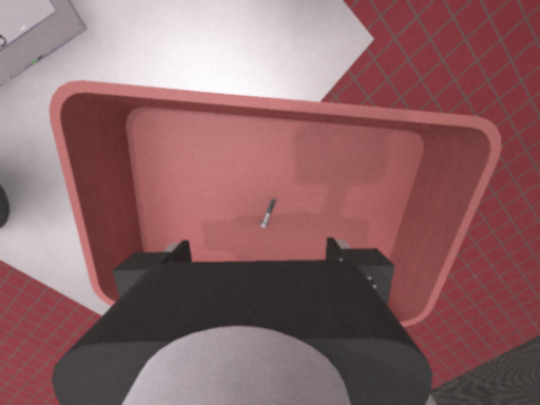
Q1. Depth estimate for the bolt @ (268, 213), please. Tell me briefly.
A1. 19.6 centimetres or so.

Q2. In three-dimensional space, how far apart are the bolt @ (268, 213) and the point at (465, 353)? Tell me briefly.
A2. My estimate is 35.1 centimetres.

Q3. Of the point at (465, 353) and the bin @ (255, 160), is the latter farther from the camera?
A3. No

